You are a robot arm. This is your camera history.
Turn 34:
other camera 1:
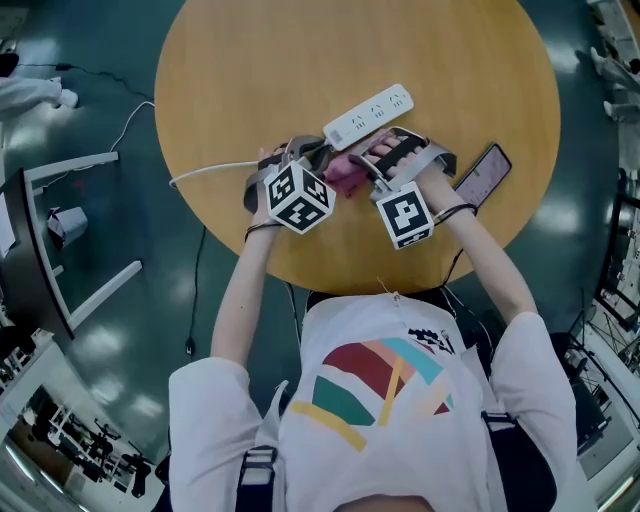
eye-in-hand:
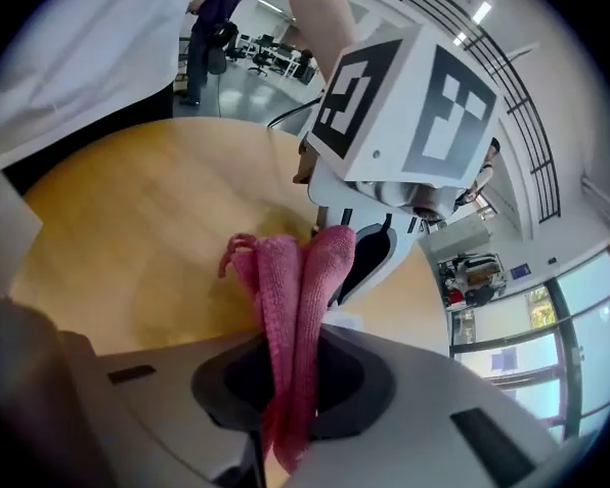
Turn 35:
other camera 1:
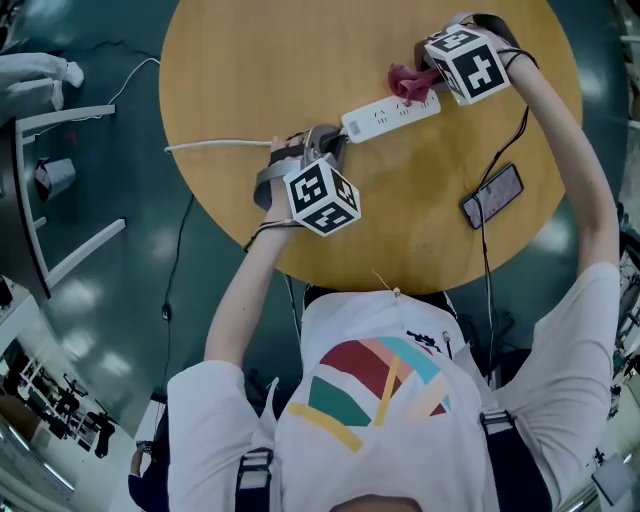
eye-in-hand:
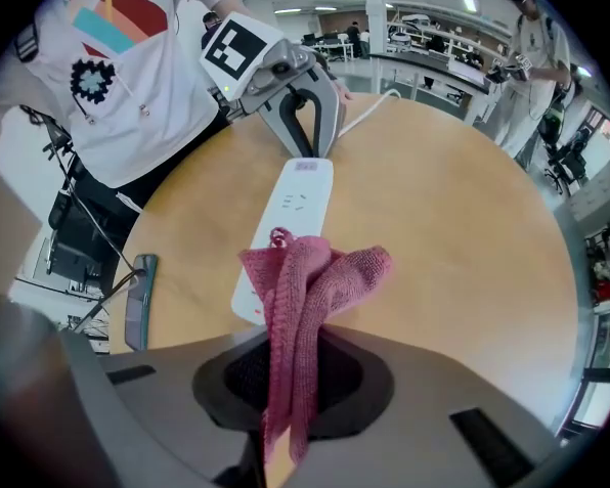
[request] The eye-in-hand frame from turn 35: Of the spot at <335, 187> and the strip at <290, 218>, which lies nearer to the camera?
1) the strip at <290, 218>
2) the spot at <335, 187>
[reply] 1
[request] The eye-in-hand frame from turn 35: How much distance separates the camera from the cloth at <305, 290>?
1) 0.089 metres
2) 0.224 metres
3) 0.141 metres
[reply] 1
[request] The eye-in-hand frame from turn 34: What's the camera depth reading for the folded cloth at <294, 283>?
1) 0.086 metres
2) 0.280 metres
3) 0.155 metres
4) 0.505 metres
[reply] 1
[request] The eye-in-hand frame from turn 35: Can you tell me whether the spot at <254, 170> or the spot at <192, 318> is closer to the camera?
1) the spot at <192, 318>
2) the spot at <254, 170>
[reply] 1
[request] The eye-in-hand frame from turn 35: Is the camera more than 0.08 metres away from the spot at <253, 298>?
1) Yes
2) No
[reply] 1
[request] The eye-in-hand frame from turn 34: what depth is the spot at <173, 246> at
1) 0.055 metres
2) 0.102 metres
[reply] 2
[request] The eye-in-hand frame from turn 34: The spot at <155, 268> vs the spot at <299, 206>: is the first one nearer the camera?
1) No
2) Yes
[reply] 2
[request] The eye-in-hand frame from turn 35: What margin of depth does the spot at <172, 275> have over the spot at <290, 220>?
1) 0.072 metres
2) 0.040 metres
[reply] 2
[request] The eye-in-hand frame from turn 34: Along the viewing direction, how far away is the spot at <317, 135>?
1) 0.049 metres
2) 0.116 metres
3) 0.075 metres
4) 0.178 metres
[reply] 3
